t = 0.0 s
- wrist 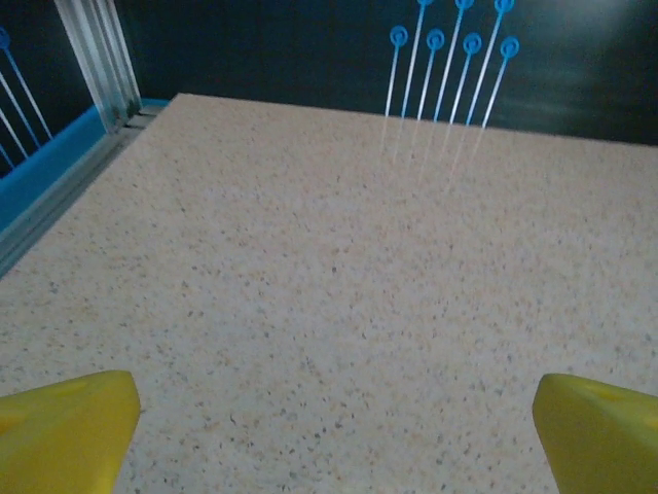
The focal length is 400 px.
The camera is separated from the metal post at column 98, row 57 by 17.0 inches.
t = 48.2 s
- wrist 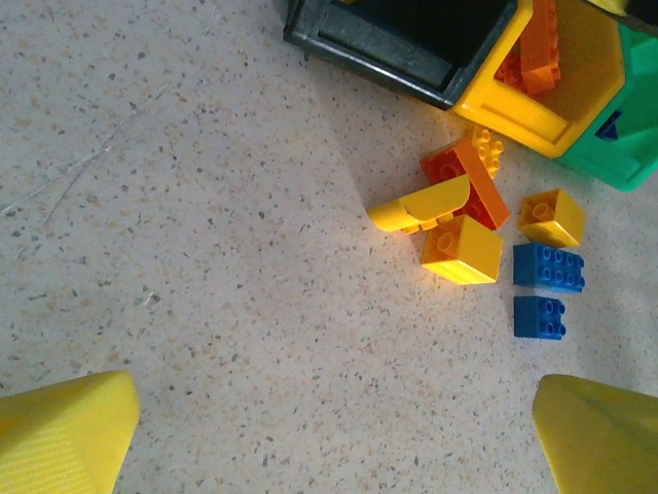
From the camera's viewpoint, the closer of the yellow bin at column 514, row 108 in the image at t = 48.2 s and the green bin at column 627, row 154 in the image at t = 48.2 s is the yellow bin.
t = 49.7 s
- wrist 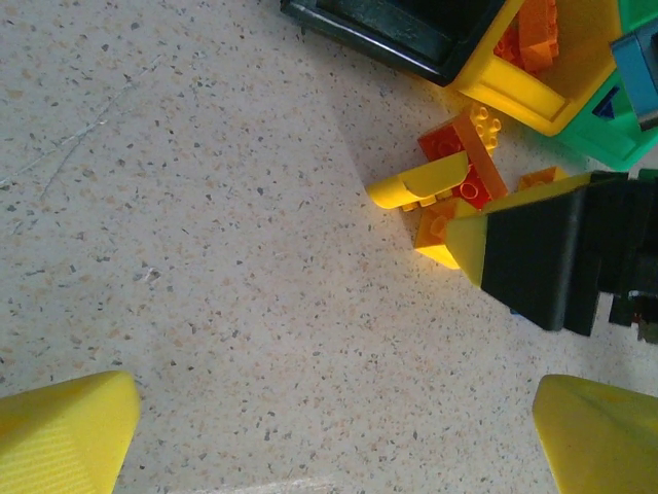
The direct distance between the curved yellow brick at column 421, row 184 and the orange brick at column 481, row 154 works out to 2.5 inches.
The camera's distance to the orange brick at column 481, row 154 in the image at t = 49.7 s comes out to 10.4 inches.
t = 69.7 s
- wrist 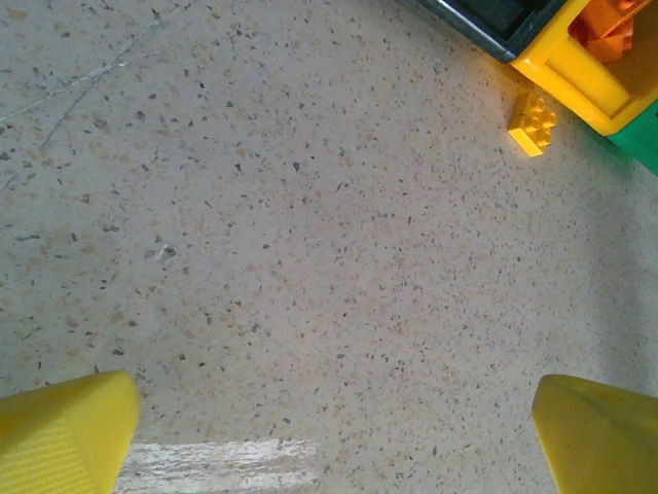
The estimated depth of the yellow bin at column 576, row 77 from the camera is 9.6 inches.
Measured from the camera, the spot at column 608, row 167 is 13.7 inches away.
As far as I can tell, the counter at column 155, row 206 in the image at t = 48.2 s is 7.4 inches from the camera.
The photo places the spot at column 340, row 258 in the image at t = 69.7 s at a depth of 7.7 inches.
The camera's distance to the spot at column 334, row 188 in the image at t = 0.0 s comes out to 14.1 inches.
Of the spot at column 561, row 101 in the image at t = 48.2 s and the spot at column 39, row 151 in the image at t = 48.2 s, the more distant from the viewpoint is the spot at column 561, row 101 in the image at t = 48.2 s.
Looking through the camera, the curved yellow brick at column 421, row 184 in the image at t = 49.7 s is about 9.1 inches away.
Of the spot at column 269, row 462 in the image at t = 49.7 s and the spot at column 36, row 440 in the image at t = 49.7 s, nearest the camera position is the spot at column 36, row 440 in the image at t = 49.7 s.
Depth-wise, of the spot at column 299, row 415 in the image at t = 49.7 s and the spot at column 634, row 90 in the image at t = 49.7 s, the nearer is the spot at column 634, row 90 in the image at t = 49.7 s.
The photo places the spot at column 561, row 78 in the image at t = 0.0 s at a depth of 16.1 inches.
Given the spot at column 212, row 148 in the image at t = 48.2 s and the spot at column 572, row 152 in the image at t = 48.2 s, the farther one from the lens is the spot at column 572, row 152 in the image at t = 48.2 s.
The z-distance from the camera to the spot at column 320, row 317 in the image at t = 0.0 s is 10.2 inches.
